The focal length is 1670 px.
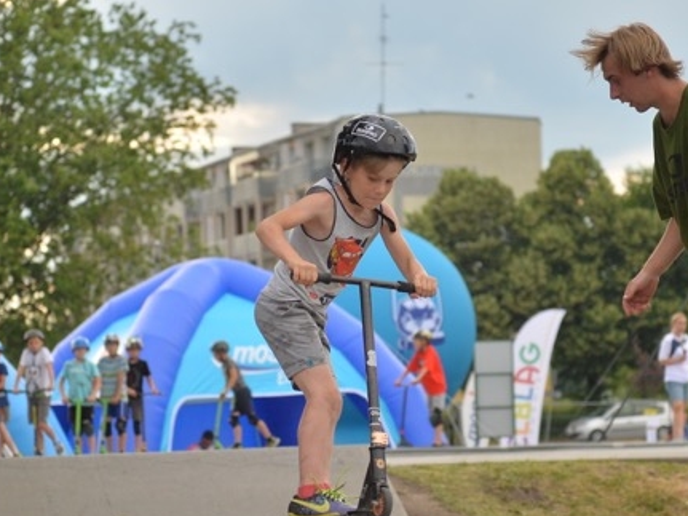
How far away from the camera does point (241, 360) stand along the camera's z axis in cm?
2873

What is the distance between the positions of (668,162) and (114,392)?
16261mm

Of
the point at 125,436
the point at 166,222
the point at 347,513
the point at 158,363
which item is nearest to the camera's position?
the point at 347,513

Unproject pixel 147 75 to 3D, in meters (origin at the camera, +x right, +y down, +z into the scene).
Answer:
(-5.68, -5.26, 48.54)

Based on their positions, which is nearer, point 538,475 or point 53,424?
point 538,475

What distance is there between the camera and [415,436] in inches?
1152

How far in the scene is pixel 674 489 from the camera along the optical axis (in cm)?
1683

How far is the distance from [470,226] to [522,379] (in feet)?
137

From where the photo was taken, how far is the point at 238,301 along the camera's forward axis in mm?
29983

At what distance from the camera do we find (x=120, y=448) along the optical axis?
74.8 ft

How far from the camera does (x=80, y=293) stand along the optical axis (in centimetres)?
4629

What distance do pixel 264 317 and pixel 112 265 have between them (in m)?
41.2

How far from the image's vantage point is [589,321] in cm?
6937

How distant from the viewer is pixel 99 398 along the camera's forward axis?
22.5 metres

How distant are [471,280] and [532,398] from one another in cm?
4139

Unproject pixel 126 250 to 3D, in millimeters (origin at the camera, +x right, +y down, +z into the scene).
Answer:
(-6153, -225, 47331)

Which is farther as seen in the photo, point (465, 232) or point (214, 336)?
point (465, 232)

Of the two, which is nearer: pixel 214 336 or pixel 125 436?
pixel 125 436

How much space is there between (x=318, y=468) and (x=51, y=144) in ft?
134

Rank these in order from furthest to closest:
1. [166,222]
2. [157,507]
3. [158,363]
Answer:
1. [166,222]
2. [158,363]
3. [157,507]

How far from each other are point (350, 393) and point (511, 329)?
42596mm

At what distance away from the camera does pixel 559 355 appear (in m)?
70.0

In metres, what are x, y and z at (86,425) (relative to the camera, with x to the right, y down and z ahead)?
(-3.69, 2.41, 23.88)
